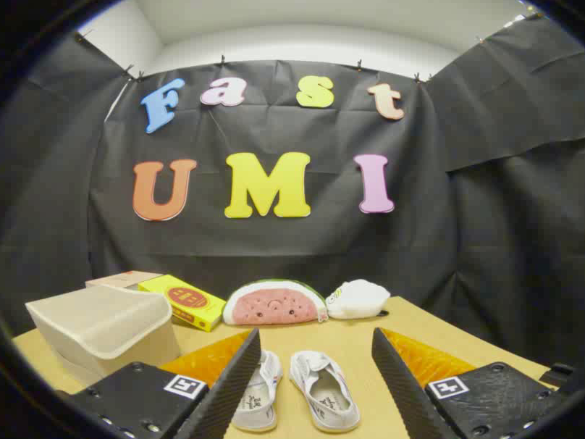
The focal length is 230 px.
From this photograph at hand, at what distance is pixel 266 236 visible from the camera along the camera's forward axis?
0.937 meters

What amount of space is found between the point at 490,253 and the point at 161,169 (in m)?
1.518

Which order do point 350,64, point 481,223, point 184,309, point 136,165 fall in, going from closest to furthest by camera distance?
point 184,309 < point 481,223 < point 136,165 < point 350,64

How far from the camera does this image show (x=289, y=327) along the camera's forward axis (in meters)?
0.585

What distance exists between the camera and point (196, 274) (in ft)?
2.939

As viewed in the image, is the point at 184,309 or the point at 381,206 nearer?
the point at 184,309

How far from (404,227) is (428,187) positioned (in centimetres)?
25.3

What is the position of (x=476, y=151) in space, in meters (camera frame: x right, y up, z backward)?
(0.797, 0.366, -0.748)

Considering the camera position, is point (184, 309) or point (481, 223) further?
point (481, 223)

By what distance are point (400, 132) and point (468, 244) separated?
699 mm

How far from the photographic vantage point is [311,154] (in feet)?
3.250

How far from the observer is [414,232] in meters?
0.933

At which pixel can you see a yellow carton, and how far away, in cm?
(184,302), 57.7 cm

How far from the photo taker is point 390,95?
1.037m

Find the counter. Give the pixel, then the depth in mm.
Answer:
(361, 332), 515 mm

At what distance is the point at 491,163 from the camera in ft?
2.228

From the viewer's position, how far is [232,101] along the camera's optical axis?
99.6cm

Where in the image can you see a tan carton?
[124,279]

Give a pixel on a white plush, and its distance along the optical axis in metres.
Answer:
(358, 298), 0.602 metres

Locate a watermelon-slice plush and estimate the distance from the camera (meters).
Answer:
[276, 303], 0.590 meters

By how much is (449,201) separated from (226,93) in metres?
1.265

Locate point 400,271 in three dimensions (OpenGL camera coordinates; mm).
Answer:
(467, -261, -925)
